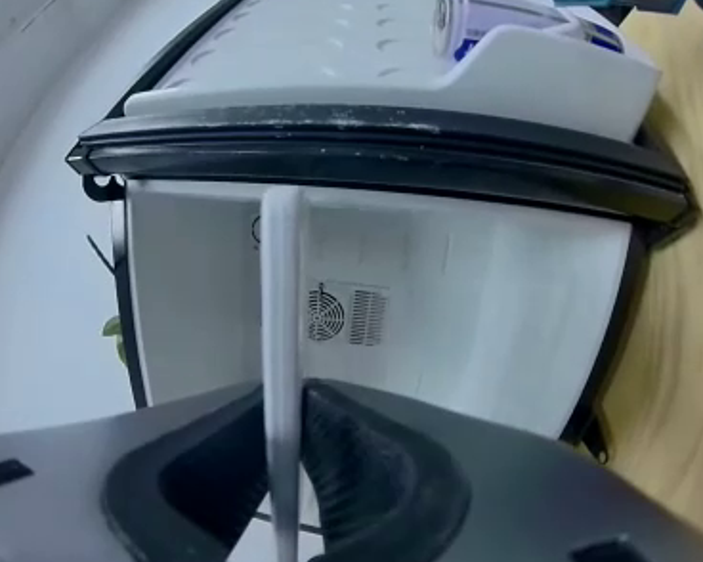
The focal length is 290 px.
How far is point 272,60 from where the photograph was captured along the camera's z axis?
0.186 metres

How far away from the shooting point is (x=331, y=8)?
233 millimetres

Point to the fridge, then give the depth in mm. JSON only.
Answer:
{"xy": [413, 291], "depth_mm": 418}

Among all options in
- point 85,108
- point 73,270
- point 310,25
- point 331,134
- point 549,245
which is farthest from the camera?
point 85,108

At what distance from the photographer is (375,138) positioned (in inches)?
5.26

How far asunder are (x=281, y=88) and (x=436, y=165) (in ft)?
0.313

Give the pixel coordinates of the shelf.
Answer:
(279, 385)

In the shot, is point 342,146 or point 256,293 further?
point 256,293

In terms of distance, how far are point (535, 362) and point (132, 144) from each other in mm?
398

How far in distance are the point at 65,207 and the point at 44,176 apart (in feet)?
0.993

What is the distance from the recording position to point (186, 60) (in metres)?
0.195

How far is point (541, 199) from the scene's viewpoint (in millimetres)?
153

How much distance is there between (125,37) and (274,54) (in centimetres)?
200.7

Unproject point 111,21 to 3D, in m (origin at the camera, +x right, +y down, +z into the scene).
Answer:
(-1.636, -1.798, 1.090)

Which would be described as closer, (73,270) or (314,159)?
(314,159)

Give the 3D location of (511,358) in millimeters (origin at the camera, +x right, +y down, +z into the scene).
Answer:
(188, 93, 330)

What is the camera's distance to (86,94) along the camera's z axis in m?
0.920

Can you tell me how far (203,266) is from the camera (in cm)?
32.4

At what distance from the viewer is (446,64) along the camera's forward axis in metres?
0.151
